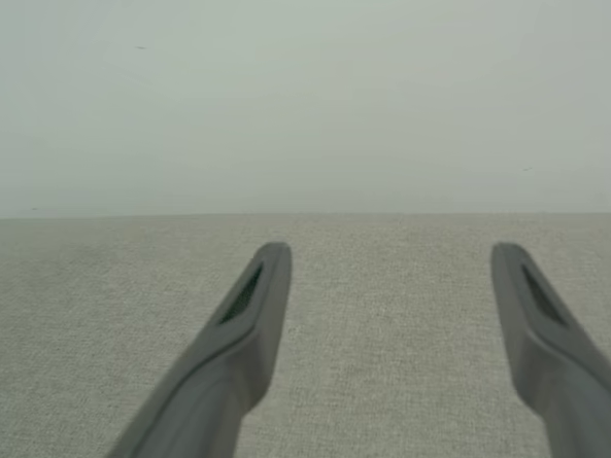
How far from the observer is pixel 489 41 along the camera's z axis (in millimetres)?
554

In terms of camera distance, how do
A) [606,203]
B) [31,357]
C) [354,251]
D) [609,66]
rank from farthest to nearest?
1. [606,203]
2. [609,66]
3. [354,251]
4. [31,357]

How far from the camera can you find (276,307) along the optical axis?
0.095m

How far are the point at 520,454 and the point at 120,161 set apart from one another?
0.678 meters

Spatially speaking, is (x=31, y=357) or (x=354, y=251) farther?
(x=354, y=251)

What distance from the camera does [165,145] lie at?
73.7 cm

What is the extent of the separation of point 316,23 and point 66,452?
496mm

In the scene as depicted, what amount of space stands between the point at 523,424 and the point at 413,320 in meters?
0.107

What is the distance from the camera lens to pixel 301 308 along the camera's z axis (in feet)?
1.247

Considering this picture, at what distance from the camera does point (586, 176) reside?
1.957 feet

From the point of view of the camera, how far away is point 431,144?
63.0cm

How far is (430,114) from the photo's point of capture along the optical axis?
61.2 cm

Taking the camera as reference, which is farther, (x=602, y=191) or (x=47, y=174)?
(x=47, y=174)

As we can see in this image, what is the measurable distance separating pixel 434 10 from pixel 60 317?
48.0cm

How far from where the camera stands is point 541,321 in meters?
0.081

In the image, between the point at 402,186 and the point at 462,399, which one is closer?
the point at 462,399

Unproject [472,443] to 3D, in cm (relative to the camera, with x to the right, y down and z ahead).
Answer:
(8.8, 11.4, 25.8)

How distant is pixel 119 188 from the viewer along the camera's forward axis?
79.5cm

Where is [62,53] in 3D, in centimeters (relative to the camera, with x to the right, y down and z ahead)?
(-31.6, -23.2, 71.1)

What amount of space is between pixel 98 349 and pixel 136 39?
444mm

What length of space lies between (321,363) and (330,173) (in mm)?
396

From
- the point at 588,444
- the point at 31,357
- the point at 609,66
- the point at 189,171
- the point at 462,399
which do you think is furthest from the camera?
the point at 189,171

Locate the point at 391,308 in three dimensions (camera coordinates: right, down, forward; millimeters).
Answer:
(63, 58, 363)
